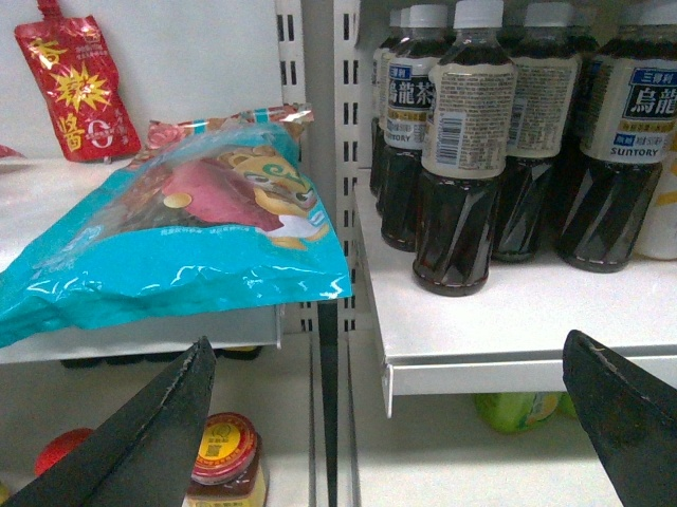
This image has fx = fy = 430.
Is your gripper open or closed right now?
My gripper is open, with its two fingers spread well apart.
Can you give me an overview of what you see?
I'm looking at white store-style shelves. A shiny teal bag with a cartoon character lies on the left, with a red packet behind it, and a group of dark bottles with white caps stands on the right. Below, there is a jar with a red and yellow lid on the left and something green under the right-hand shelf.
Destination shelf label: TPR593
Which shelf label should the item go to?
Shelf label TPR593
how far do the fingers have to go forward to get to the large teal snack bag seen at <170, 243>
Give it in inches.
5.4 inches more.
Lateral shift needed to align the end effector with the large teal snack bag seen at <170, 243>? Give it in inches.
Should be 4.3 inches to the left.
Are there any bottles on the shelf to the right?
Yes, several dark bottles are standing there.
